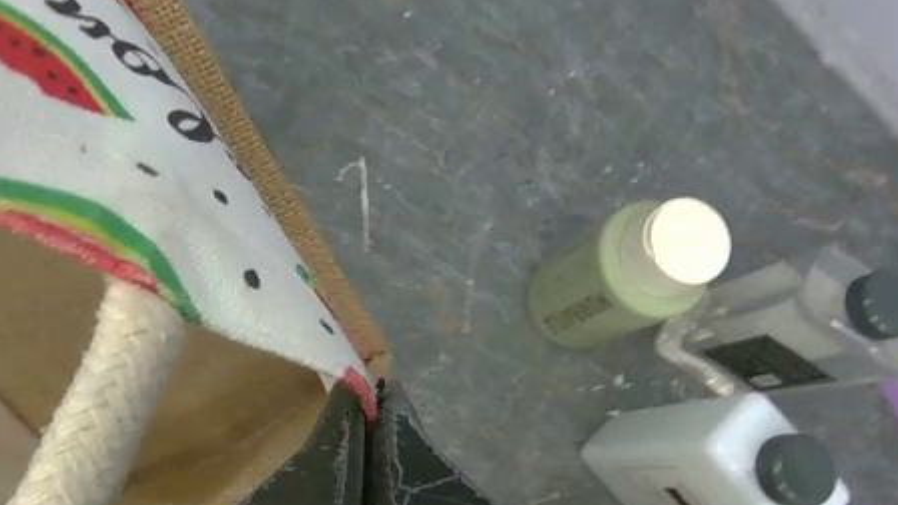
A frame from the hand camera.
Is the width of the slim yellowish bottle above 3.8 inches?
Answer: No.
